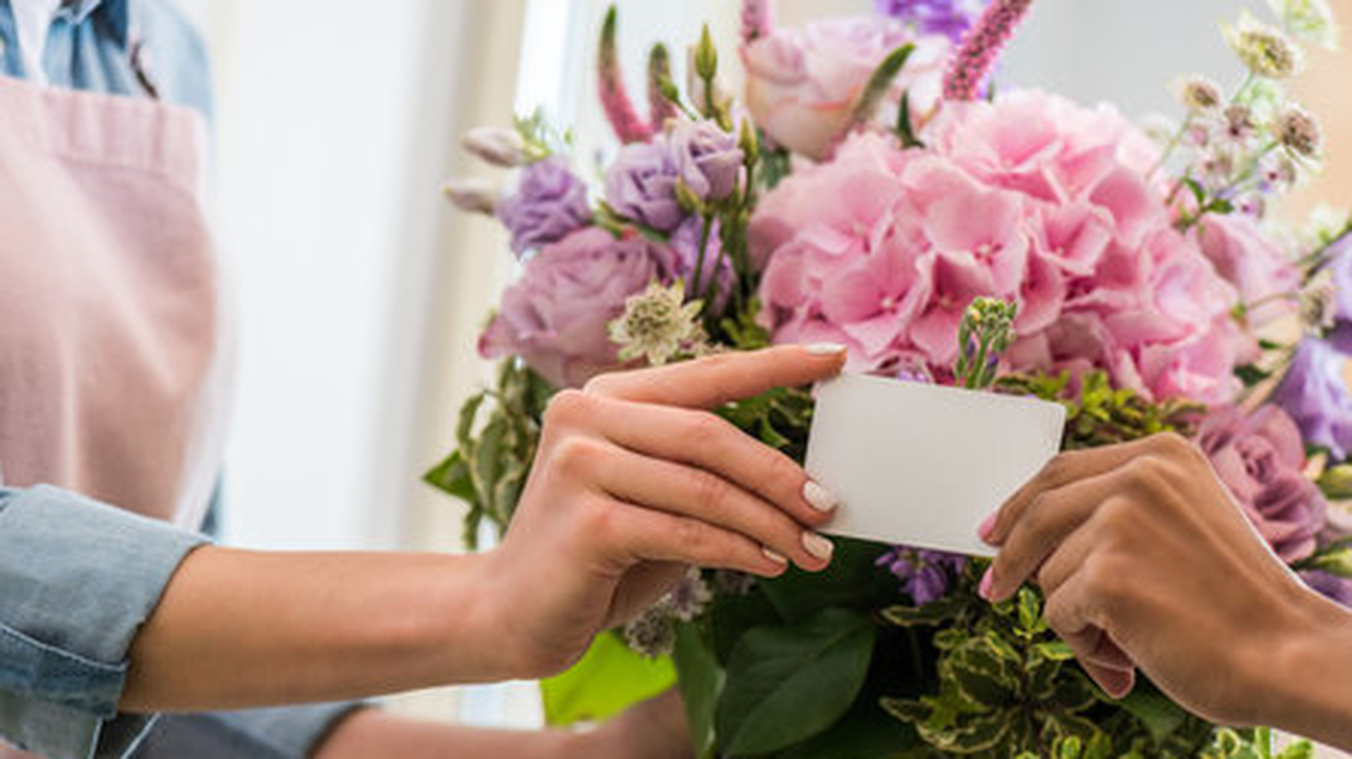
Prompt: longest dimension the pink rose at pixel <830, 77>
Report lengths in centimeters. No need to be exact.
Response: About 8cm

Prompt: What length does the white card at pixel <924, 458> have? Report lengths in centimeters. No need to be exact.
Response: About 9cm

